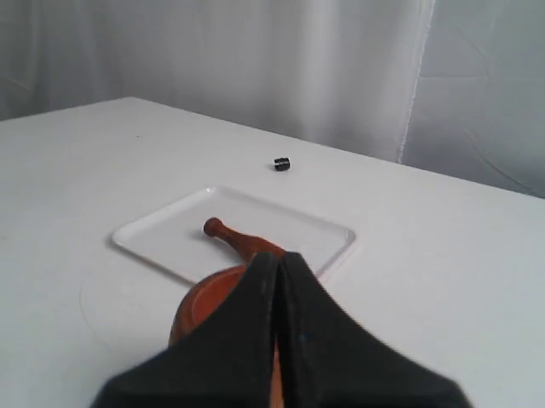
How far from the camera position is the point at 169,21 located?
1052mm

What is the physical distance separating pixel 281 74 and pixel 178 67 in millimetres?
322

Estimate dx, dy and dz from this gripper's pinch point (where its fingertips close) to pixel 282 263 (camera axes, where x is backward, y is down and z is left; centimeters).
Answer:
(1.3, -1.4, -0.1)

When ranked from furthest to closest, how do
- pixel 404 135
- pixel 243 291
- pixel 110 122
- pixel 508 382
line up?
pixel 110 122, pixel 404 135, pixel 508 382, pixel 243 291

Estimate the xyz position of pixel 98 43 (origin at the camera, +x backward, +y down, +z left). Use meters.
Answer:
(-1.268, -0.432, 0.519)

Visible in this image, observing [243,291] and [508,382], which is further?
[508,382]

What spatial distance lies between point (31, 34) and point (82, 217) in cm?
123.4

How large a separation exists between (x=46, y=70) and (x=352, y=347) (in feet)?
5.67

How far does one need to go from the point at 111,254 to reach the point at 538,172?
26.98 inches

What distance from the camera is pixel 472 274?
18.59 inches

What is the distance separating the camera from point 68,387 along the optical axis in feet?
1.09

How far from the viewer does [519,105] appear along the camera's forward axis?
27.81 inches

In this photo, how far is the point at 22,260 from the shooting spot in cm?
48.8

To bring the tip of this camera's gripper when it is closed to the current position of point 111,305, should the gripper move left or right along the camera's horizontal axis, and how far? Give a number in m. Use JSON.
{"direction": "left", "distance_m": 0.160}

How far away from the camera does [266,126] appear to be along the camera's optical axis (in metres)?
1.00

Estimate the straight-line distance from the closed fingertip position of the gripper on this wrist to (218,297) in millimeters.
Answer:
164

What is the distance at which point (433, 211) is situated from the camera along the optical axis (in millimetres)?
603

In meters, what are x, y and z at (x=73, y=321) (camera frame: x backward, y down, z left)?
(-0.399, 0.127, 0.186)

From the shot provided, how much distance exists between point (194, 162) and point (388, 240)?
15.11 inches

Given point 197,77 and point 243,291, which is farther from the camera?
point 197,77

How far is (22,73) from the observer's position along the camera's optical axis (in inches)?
64.18

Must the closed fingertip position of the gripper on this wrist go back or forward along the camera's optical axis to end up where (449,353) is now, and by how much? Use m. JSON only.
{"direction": "forward", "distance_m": 0.249}

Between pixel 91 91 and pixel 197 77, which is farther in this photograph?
pixel 91 91

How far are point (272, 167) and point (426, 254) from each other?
0.33 meters

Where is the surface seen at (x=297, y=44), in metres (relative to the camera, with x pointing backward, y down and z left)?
(-0.869, -0.296, -0.054)

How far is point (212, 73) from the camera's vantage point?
103.1 centimetres

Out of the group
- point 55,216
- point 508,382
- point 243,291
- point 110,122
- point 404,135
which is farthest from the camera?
point 110,122
